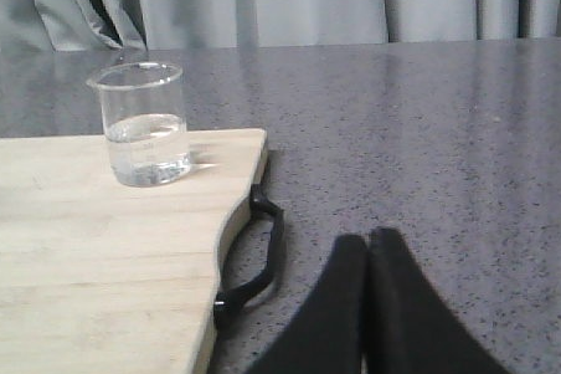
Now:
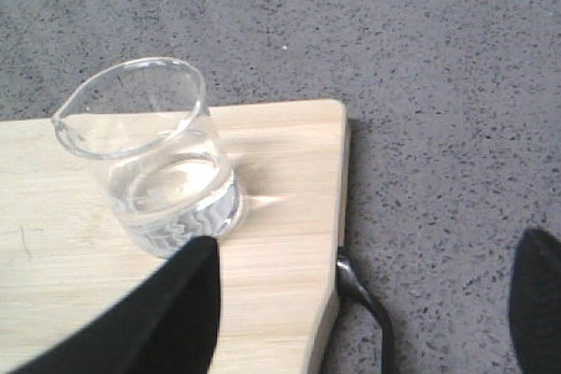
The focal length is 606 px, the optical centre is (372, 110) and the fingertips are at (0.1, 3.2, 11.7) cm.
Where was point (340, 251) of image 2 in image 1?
[254, 185]
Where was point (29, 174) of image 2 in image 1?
[40, 158]
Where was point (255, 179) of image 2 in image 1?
[201, 158]
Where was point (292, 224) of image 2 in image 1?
[222, 173]
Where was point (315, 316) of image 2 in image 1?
[233, 204]
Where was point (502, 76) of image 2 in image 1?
[375, 133]
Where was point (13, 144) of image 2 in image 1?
[29, 147]
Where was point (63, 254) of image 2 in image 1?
[64, 187]
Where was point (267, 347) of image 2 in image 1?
[201, 214]
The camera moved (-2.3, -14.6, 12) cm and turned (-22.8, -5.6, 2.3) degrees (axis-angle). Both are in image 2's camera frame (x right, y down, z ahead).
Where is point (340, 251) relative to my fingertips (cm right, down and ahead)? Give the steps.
Same point in image 1: (254, 185)
Lens distortion: small
Without the rotation = (254, 185) rotated by (22.8, 5.6, -2.3) degrees = (311, -57)
Shift in y = -57 - 251 = -308 px
Pixels from centre = -57 - 110 = -167 px
Depth = (focal length · move down - pixels from centre · move ahead) / shift = (606 · (-14.6) - (-167) · 12) / (-308) = (-8847.6 - (-2004)) / (-308) = -6843.6 / (-308) = 22.2 cm
Right of the camera = (x - centre x) · depth / focal length = (340 - 372) · 22.2 / 606 = -1.2 cm
Down from the camera = (y - centre y) · depth / focal length = (251 - 110) · 22.2 / 606 = 5.2 cm
Offset = (right, down, depth) - fingertips = (-1.2, 5.2, 22.2) - (0.1, 3.2, 11.7) = (-1.3, 2.0, 10.5) cm
Between the fingers? no
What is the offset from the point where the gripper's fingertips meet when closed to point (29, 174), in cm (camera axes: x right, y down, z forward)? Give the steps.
Same point in image 1: (40, 158)
Lens distortion: small
Without the rotation = (40, 158) rotated by (22.8, 5.6, -2.3) degrees = (99, -74)
Shift in y = -74 - 174 = -248 px
Pixels from centre = -74 - 110 = -184 px
Depth = (focal length · move down - pixels from centre · move ahead) / shift = (606 · (-14.6) - (-184) · 12) / (-248) = (-8847.6 - (-2208)) / (-248) = -6639.6 / (-248) = 26.8 cm
Right of the camera ≈ -15.0 cm
Down from the camera ≈ 2.8 cm
Offset = (right, down, depth) - fingertips = (-15.0, 2.8, 26.8) - (0.1, 3.2, 11.7) = (-15.1, -0.4, 15.1) cm
Between the fingers? no
